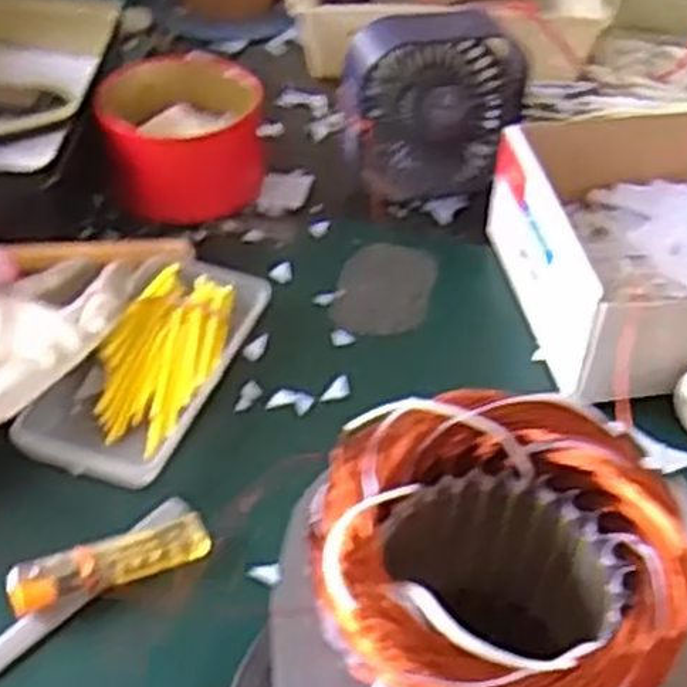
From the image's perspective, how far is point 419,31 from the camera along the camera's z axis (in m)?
0.65

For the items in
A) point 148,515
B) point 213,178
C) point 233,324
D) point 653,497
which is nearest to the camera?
point 653,497

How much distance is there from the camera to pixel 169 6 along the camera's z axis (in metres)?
0.91

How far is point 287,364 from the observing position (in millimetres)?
594

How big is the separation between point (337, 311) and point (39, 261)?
6.98 inches

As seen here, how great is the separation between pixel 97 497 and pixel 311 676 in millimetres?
215

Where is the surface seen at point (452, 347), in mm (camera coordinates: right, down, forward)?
(66, 2, 609)

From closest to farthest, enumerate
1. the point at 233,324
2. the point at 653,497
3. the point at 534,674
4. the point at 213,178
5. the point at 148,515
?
the point at 534,674
the point at 653,497
the point at 148,515
the point at 233,324
the point at 213,178

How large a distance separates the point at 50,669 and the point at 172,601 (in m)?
0.06

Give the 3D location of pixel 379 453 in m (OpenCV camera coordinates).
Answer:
(0.013, 0.038, 0.346)

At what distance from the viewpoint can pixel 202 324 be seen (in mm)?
586

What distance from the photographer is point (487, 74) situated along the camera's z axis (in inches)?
26.23

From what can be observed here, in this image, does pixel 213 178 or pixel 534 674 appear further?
pixel 213 178

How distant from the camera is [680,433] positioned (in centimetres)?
55.5

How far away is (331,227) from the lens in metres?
0.68

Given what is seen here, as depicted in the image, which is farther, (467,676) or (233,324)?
(233,324)

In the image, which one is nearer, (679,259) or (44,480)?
(44,480)

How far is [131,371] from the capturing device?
1.861ft

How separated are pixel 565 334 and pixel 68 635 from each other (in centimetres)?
29.6

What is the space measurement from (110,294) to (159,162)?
0.13m

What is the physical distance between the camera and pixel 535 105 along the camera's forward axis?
81.1cm

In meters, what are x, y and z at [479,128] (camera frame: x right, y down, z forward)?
(0.096, -0.151, 0.709)

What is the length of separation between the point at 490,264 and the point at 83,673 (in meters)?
0.35
